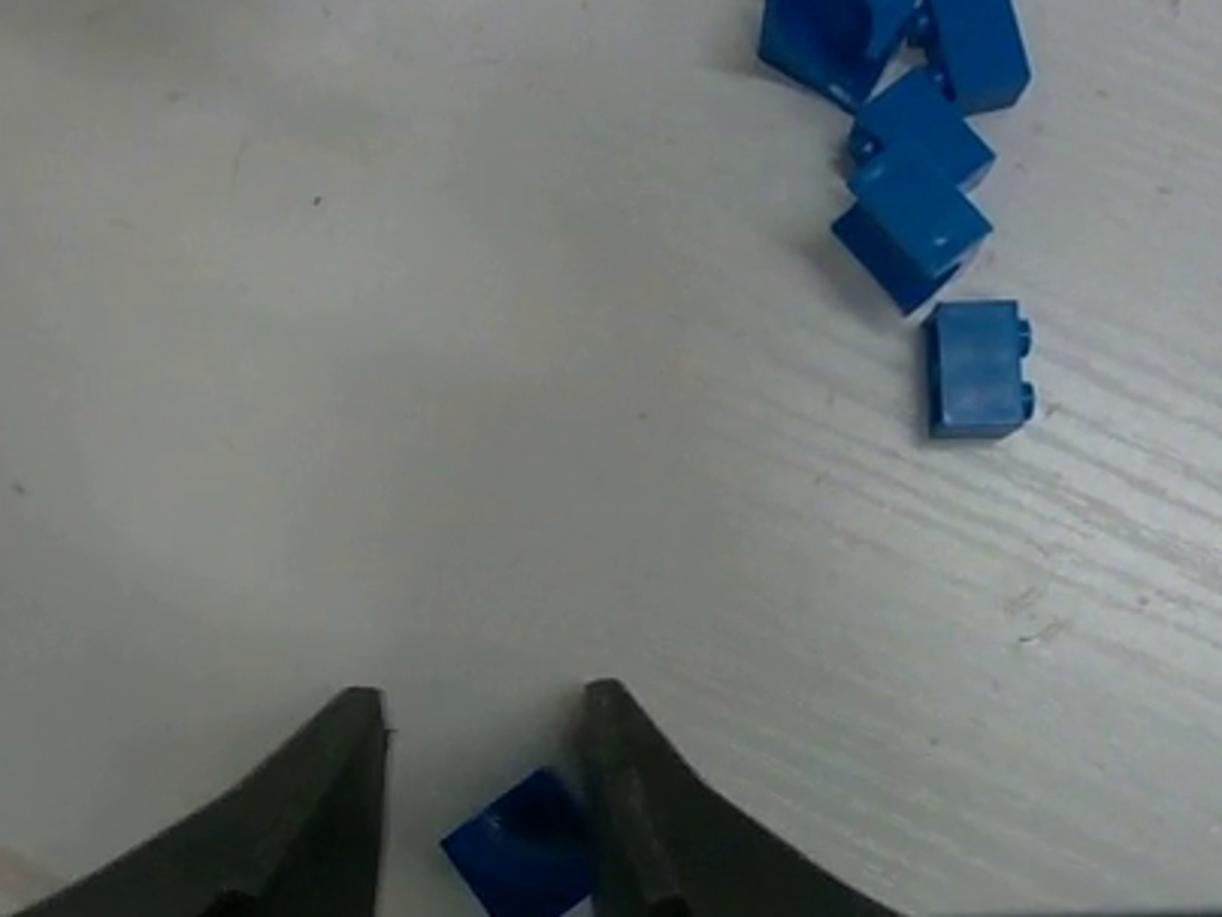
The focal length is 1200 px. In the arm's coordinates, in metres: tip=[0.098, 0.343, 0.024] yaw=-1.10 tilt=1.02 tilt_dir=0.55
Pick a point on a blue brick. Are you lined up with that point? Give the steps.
Blue brick: at (975, 337)
Where the gripper would land if lowered straight down: (492, 711)
Gap right in the picture ≈ 0.062 m
Gap up in the picture ≈ 0.044 m
Picture right, in the arm's axes = (cos(yaw), sin(yaw)) = (cos(-1.10), sin(-1.10)) = (0.454, -0.891)
Picture up, in the arm's axes = (-sin(yaw), cos(yaw)) = (0.891, 0.454)
Move = gap right × picture right + gap up × picture up = 0.062 × (0.454, -0.891) + 0.044 × (0.891, 0.454) = (0.067, -0.035) m
New position = tip + move = (0.098, 0.343) + (0.067, -0.035) = (0.165, 0.308) m
Length of the move = √(0.067² + (-0.035)²) = 0.076 m
Lined up (within 0.02 m)? 0.076 ≥ 0.02, so no
